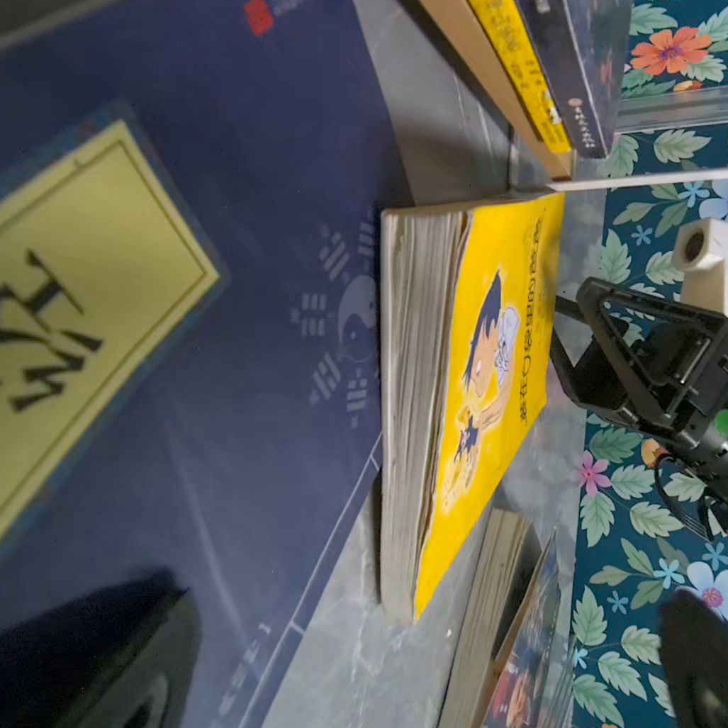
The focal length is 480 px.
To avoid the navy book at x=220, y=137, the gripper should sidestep right.
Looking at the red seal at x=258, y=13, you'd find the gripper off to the right in this shot.
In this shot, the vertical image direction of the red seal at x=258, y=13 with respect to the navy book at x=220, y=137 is up.
